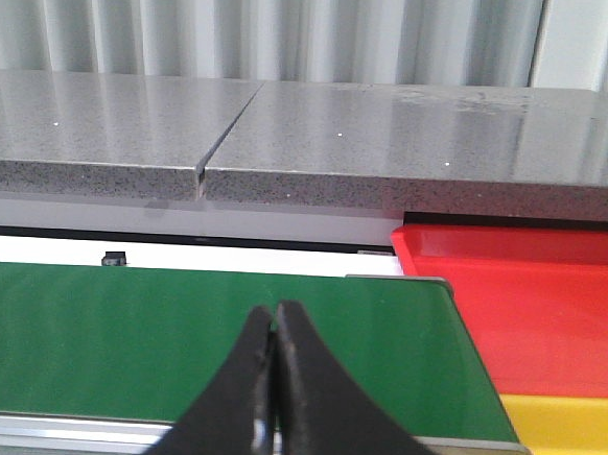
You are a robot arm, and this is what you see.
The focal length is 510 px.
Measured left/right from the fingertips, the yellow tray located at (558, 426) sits 176 mm right.
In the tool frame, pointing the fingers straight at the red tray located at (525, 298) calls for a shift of 235 mm right and 185 mm down.
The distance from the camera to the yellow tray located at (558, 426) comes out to 325 mm.
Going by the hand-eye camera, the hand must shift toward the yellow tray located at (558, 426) down.
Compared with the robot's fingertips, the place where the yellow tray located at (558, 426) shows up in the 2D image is lower.
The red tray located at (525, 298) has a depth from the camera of 489 mm.
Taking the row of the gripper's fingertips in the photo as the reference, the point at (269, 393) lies below it.
